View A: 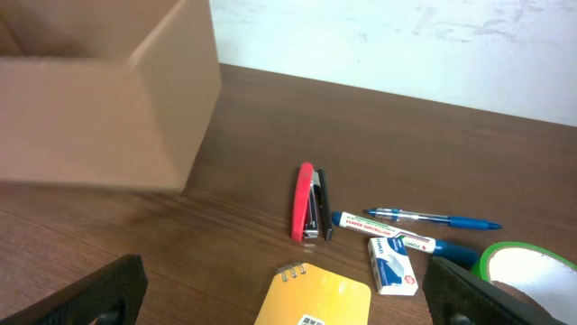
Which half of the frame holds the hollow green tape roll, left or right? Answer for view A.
Right.

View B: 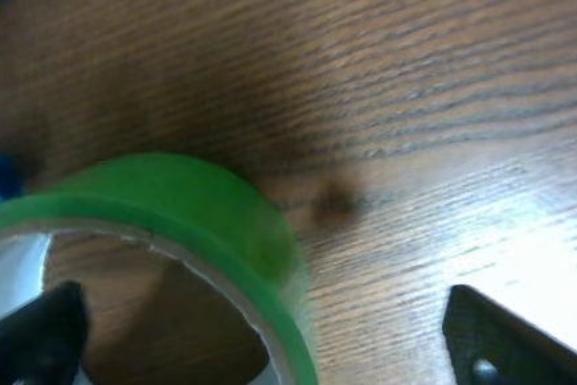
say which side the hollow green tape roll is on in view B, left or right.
Left.

